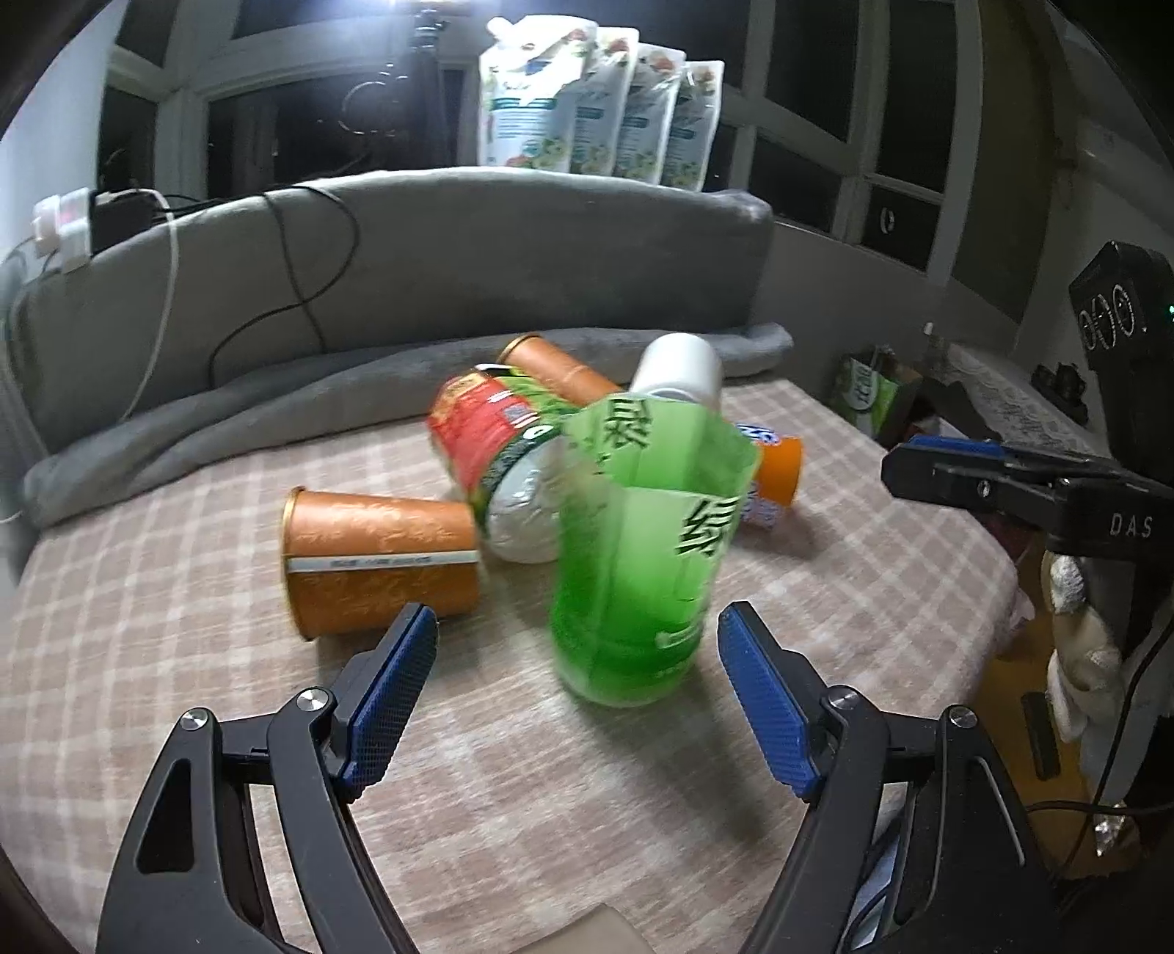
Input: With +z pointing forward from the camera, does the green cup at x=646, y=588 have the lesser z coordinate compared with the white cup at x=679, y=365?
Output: Yes
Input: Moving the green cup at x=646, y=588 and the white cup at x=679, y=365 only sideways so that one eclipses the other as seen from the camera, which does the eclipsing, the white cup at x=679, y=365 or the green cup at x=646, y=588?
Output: The green cup
